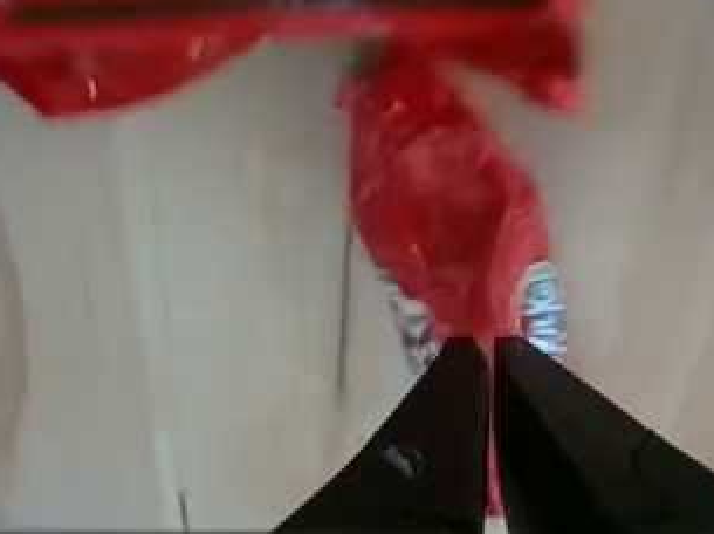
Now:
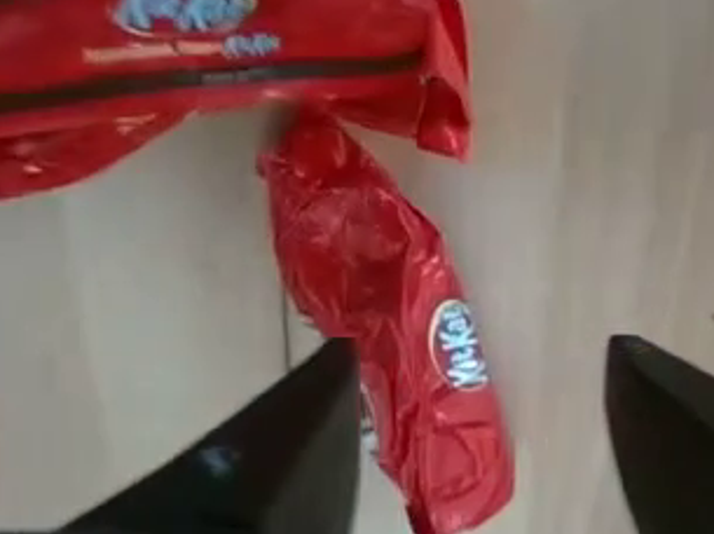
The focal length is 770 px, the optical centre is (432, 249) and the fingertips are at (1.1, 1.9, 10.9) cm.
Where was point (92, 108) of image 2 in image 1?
[165, 23]
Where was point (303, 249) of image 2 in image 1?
[391, 194]
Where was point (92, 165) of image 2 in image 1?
[156, 88]
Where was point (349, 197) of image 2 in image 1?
[446, 143]
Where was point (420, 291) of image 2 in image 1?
[512, 250]
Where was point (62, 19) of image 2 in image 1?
out of view
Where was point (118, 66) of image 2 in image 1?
out of view
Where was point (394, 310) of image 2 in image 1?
[485, 267]
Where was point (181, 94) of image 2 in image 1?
[266, 15]
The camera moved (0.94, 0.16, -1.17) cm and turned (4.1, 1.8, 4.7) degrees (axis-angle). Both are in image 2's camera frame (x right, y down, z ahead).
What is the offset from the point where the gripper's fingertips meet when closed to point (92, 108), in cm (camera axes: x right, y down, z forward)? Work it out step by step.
Same point in image 1: (165, 23)
Lens distortion: small
Corrected for the turn = (165, 23) rotated by (-4.1, -1.8, -4.7) degrees = (127, 103)
Disparity in x = 127 - 92 = 35 px
Pixels from centre = 127 - 432 = -305 px
Depth = (focal length * move right - pixels from centre * move ahead) / disparity = (770 * 0.94 - (-305) * (-1.17)) / 35 = (723.8 - 356.85) / 35 = 366.95 / 35 = 10.5 cm
Right of the camera = (x - centre x) * depth / focal length = (92 - 432) * 10.5 / 770 = -4.6 cm
Down from the camera = (y - centre y) * depth / focal length = (108 - 249) * 10.5 / 770 = -1.9 cm
Offset = (right, down, depth) - fingertips = (-4.6, -1.9, 10.5) - (1.1, 1.9, 10.9) = (-5.7, -3.8, -0.4) cm
If I closed now, would that point be between the fingertips? no
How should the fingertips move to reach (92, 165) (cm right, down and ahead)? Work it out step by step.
Same point in image 1: (156, 88)
Lens distortion: small
Corrected for the turn = (156, 88) rotated by (-4.1, -1.8, -4.7) degrees = (122, 167)
Disparity in x = 122 - 92 = 30 px
Pixels from centre = 122 - 432 = -310 px
Depth = (focal length * move right - pixels from centre * move ahead) / disparity = (770 * 0.94 - (-310) * (-1.17)) / 30 = (723.8 - 362.7) / 30 = 361.1 / 30 = 12.0 cm
Right of the camera = (x - centre x) * depth / focal length = (92 - 432) * 12.0 / 770 = -5.3 cm
Down from the camera = (y - centre y) * depth / focal length = (165 - 249) * 12.0 / 770 = -1.3 cm
Offset = (right, down, depth) - fingertips = (-5.3, -1.3, 12.0) - (1.1, 1.9, 10.9) = (-6.4, -3.2, 1.1) cm
If I closed now, would that point be between the fingertips? no
